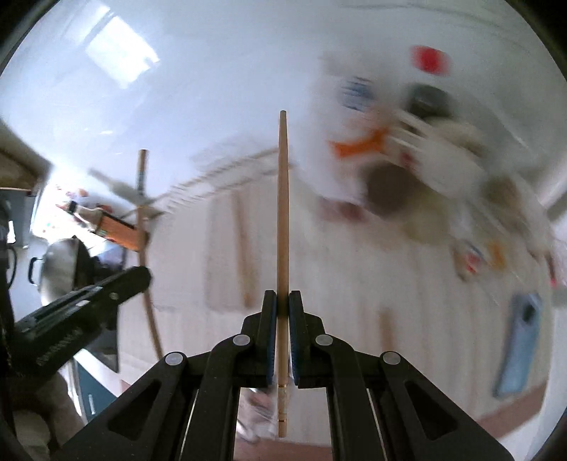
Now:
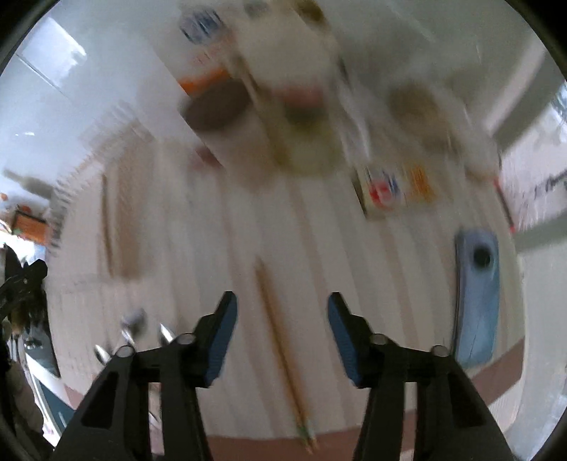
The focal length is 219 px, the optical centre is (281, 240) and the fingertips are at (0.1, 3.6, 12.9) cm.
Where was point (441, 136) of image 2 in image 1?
[517, 220]
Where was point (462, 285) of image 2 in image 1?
[512, 336]
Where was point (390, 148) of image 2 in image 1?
[482, 226]
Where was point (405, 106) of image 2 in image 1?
[496, 195]
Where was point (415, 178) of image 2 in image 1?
[494, 251]
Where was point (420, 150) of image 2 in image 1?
[501, 230]
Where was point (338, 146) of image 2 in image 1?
[448, 223]
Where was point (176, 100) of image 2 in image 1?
[321, 152]
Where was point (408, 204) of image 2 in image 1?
[487, 271]
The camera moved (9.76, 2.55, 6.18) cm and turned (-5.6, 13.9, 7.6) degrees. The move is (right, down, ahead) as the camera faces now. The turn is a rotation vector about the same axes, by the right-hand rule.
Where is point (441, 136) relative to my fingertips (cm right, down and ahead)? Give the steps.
Match in image 1: (517, 220)
Lens distortion: too large to triangulate
Depth by eye ≈ 16.7 cm
Right of the camera ≈ 17.0 cm
Down from the camera ≈ -11.1 cm
From the fingertips = (right, down, depth) - fingertips = (17.0, -11.1, 16.7) - (0.1, 3.6, 12.9) = (16.9, -14.7, 3.8) cm
Is that point where the fingertips would close? no
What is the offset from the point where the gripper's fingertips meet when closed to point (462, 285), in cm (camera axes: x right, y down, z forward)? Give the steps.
Match in image 1: (512, 336)
Lens distortion: too large to triangulate
Depth by eye ≈ 17.1 cm
Right of the camera ≈ 19.4 cm
Down from the camera ≈ 4.8 cm
From the fingertips = (right, down, depth) - fingertips = (19.4, 4.8, 17.1) - (0.1, 3.6, 12.9) = (19.3, 1.2, 4.2) cm
Is that point where the fingertips would close? no
